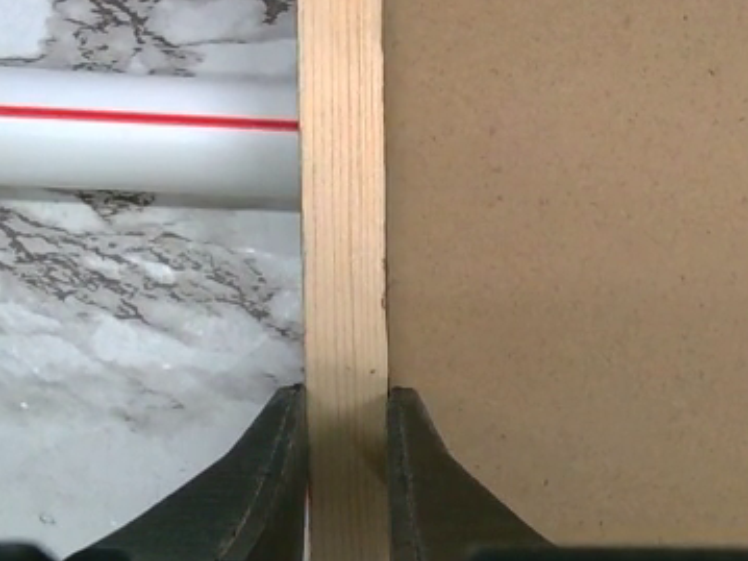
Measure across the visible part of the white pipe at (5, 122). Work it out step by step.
Real span ≈ 2.5 cm
Edge pixels: (1, 184), (9, 67)
Span in the image = √((9 - 1)² + (184 - 67)²) = 117 px
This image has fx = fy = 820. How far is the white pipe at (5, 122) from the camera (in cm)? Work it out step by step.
Distance from the camera = focal length · real span / span in the image = 820 · 2.5 / 117 = 17.5 cm
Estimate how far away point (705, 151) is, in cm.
16.3
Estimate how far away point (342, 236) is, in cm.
13.8
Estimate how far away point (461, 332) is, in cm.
16.1
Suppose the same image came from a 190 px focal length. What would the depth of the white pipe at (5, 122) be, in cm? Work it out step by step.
Distance from the camera = focal length · real span / span in the image = 190 · 2.5 / 117 = 4.1 cm
